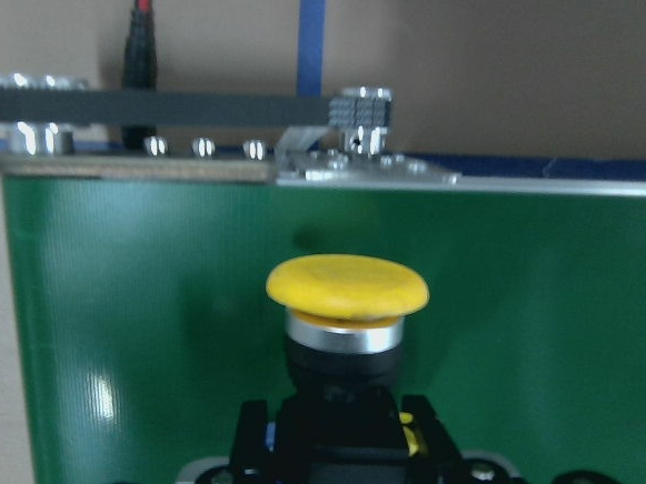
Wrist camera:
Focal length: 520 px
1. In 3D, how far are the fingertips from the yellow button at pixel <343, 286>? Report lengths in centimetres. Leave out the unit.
5.3
